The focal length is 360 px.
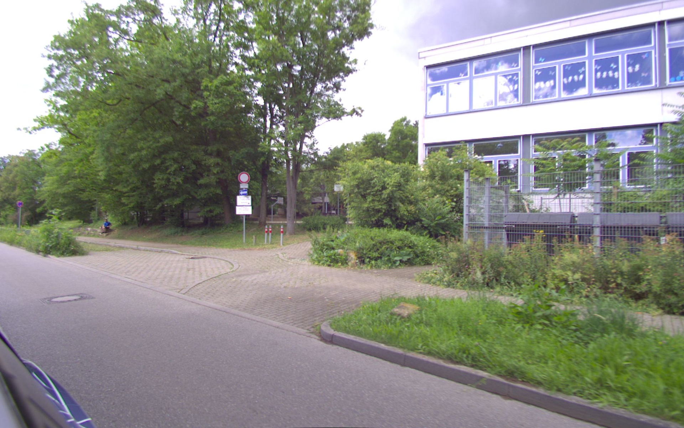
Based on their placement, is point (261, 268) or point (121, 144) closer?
point (261, 268)

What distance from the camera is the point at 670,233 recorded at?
5.81m

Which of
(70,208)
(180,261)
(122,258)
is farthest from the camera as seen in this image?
(70,208)

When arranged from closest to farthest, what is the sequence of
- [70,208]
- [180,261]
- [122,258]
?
[180,261] < [122,258] < [70,208]

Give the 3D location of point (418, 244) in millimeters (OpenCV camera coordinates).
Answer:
(2373, 890, 10324)

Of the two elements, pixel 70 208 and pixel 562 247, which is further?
pixel 70 208

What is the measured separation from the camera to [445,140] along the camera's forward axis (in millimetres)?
17273

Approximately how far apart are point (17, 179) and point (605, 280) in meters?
87.9

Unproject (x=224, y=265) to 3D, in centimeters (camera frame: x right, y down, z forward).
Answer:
(-392, 180, 1248)

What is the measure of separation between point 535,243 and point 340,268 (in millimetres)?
4852

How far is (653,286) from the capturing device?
5479 millimetres

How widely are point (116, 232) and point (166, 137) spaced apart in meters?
14.5

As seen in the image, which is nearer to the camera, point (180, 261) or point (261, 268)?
point (261, 268)

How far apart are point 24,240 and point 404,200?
72.7ft

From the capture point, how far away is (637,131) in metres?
14.7

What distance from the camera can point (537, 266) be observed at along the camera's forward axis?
6587mm

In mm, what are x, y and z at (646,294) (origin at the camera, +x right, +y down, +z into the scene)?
(4832, 1244, 5551)

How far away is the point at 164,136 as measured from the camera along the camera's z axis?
868 inches

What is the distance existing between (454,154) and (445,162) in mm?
2533

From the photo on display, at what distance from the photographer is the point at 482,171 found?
1350 cm

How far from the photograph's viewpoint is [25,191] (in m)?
64.9

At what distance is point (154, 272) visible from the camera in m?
10.7

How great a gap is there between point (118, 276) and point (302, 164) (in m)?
11.7
